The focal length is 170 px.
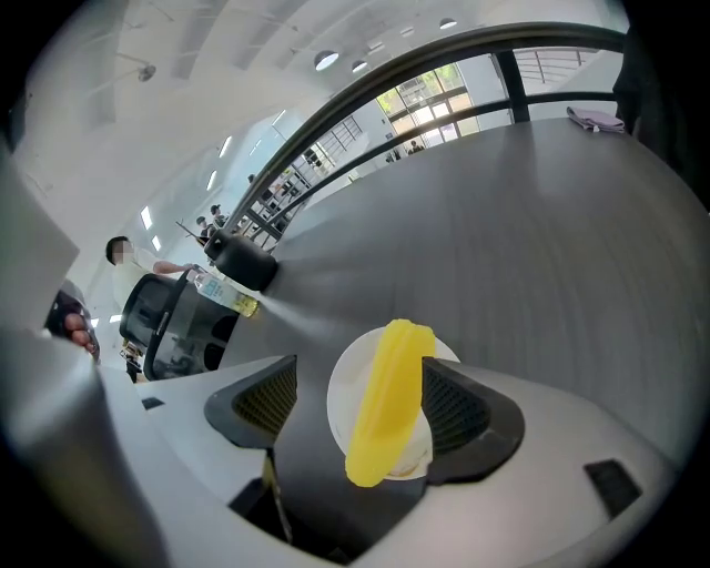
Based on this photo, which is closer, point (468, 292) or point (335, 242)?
point (468, 292)

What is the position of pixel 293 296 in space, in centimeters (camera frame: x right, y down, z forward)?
(-15.9, 4.9, 40.1)

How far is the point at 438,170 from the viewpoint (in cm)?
32.9

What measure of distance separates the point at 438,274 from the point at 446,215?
0.380ft

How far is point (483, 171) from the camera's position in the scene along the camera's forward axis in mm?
250

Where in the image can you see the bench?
(533, 223)

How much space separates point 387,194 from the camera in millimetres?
397

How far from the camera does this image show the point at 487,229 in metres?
0.200

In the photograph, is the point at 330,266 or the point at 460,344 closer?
the point at 460,344

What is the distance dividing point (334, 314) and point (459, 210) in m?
0.278

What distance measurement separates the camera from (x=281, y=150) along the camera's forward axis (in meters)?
0.598

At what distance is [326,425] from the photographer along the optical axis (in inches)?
7.29

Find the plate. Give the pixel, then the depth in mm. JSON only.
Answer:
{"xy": [338, 403], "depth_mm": 188}

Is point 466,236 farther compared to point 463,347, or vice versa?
point 466,236

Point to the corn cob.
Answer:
(387, 401)

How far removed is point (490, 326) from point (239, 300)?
1.964 feet

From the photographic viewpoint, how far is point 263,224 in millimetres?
1002

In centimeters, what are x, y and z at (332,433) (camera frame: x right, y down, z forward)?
(-3.4, 20.7, 17.5)

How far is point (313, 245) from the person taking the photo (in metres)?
0.482

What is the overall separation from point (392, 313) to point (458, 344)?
0.094m
